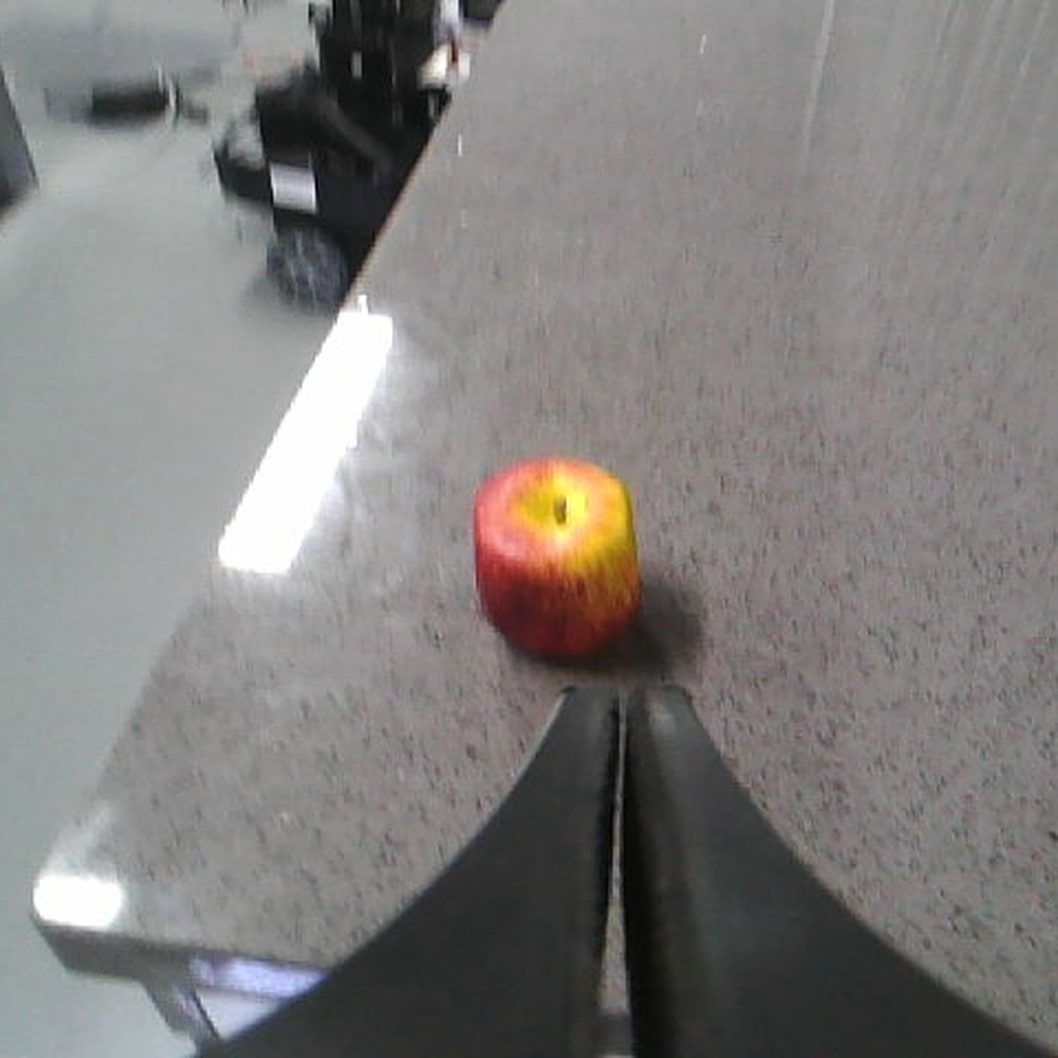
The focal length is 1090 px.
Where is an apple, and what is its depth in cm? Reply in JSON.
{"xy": [558, 558], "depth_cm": 40.1}
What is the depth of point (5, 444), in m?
1.766
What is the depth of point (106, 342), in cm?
197.7
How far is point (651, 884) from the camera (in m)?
0.086
